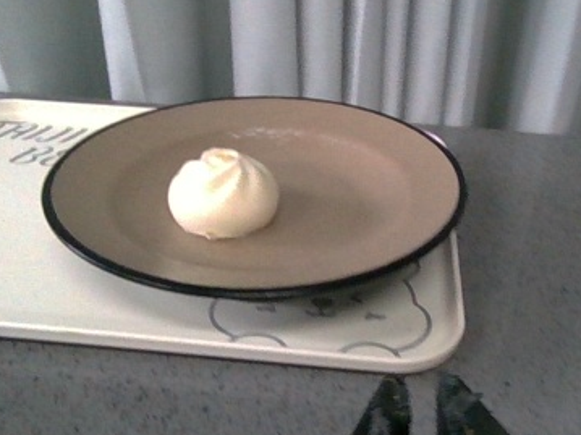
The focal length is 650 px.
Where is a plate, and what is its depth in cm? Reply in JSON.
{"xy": [371, 190], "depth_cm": 39.8}
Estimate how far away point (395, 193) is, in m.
0.39
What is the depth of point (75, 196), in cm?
33.7
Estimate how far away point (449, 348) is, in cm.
30.2
